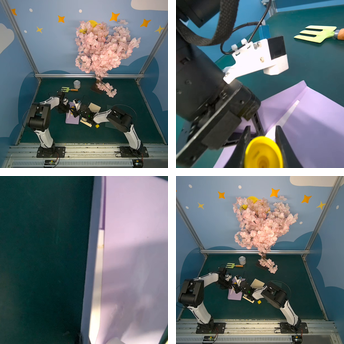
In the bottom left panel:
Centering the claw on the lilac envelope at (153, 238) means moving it 0.054 m to the right and 0.074 m up.
